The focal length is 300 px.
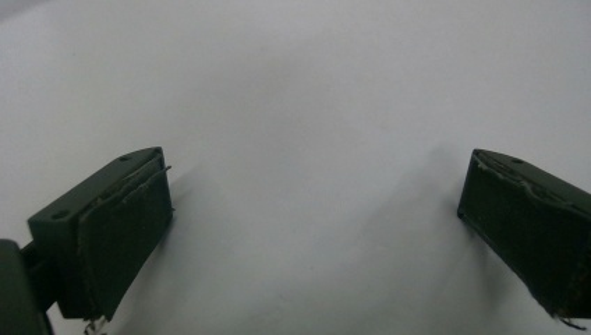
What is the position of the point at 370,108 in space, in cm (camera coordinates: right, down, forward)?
(2.8, -2.3, 11.5)

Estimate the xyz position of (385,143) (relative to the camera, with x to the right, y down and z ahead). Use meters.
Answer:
(0.033, -0.009, 0.110)

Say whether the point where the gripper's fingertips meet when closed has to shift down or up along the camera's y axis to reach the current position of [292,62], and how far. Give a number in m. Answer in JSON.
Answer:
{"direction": "up", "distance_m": 0.045}

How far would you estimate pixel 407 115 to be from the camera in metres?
0.12

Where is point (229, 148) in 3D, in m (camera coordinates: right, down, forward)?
(-0.023, -0.007, 0.105)

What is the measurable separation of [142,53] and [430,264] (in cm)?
13.1

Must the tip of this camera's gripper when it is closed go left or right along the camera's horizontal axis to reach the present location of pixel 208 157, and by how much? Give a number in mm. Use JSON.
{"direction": "left", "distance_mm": 39}

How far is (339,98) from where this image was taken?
0.384 feet

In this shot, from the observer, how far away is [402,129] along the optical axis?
112 millimetres

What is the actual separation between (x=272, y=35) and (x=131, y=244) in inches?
3.89

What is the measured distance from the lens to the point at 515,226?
6.6 cm

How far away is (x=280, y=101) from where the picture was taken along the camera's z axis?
0.12m

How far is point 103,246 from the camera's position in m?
0.06

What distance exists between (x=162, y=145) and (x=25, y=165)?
46mm

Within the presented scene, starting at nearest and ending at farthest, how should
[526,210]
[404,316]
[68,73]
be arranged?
[526,210] → [404,316] → [68,73]

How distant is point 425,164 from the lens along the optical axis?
0.11 m

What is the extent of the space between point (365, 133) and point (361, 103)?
0.51 inches

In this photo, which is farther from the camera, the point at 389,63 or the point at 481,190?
the point at 389,63

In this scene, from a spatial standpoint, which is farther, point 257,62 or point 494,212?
point 257,62

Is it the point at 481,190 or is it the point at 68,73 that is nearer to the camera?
the point at 481,190

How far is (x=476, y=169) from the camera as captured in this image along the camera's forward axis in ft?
0.25

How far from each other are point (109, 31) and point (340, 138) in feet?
0.35

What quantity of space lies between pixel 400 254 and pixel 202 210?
0.208 feet

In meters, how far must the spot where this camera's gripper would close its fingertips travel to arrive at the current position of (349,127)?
0.02

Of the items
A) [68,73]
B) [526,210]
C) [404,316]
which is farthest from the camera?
[68,73]

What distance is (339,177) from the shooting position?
104 mm

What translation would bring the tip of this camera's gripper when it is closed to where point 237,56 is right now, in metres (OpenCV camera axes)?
(-0.034, -0.047, 0.012)
